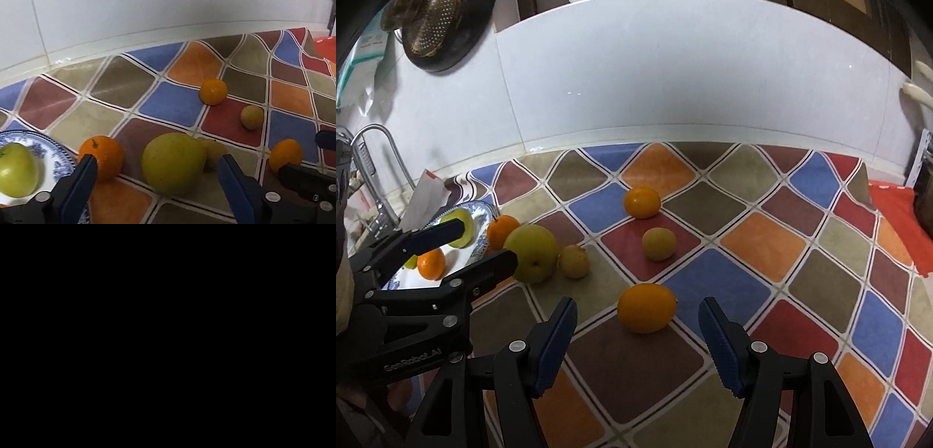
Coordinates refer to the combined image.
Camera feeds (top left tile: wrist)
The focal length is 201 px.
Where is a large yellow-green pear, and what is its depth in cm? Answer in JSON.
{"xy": [173, 167], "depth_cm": 13.2}
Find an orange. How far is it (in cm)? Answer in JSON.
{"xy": [103, 157], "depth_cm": 15.2}
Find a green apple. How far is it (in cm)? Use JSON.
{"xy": [13, 173], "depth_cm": 12.5}
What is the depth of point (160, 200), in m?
0.151
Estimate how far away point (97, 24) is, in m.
0.244
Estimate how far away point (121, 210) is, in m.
0.144
